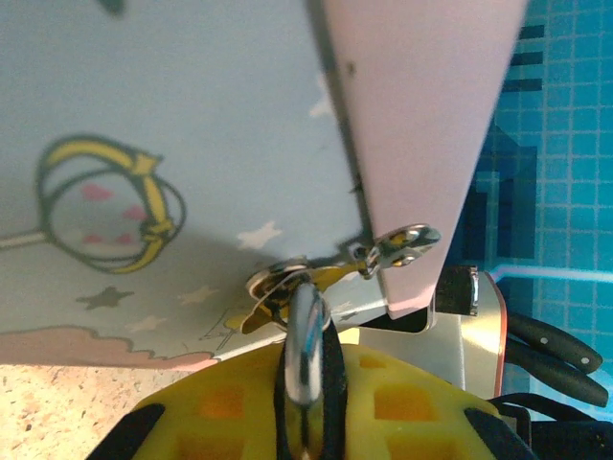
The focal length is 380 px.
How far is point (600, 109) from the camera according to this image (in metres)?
0.56

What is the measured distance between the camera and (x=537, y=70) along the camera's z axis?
0.59 meters

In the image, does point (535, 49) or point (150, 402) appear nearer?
point (150, 402)

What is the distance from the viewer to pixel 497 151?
595 mm

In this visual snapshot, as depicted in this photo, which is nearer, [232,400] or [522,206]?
[232,400]

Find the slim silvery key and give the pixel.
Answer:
[305, 335]

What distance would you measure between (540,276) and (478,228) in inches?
4.46

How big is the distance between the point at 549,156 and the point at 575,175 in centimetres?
4.6

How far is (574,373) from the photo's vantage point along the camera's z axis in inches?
15.95

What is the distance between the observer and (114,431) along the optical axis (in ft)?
0.19

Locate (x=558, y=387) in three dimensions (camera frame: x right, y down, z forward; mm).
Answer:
(277, 171, 403)

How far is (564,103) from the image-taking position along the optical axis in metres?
0.57

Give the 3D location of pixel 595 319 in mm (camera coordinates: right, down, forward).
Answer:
(424, 130, 539)

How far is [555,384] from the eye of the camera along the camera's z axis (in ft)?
1.33

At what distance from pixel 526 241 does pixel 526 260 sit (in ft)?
0.10

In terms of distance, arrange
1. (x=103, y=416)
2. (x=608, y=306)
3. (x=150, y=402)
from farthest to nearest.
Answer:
(x=608, y=306) > (x=103, y=416) > (x=150, y=402)

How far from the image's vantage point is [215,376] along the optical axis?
0.07 metres

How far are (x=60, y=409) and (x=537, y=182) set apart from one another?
64.4cm
